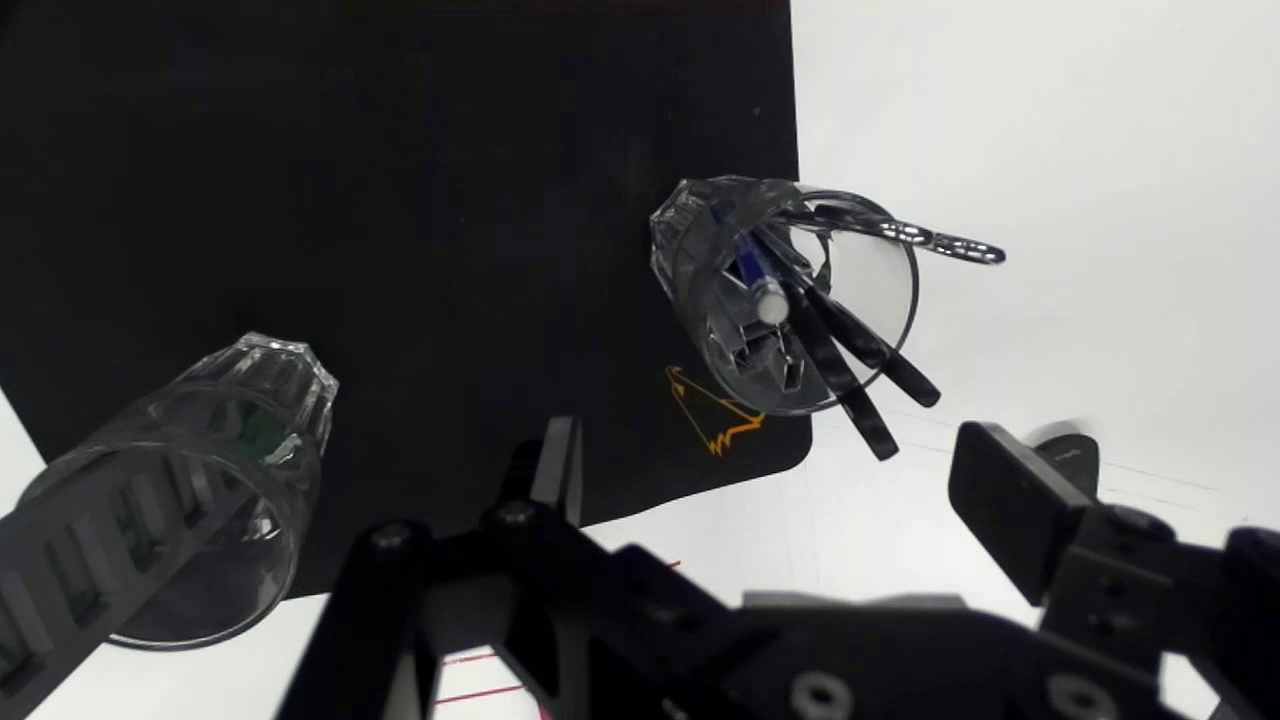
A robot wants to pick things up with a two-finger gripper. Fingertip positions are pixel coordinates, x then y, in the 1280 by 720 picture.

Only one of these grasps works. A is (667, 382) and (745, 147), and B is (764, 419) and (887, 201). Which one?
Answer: B

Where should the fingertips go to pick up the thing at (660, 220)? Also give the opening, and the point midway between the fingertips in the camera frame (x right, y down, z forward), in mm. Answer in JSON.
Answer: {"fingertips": [[834, 448], [901, 311]], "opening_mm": 59, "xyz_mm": [87, 7, 280]}

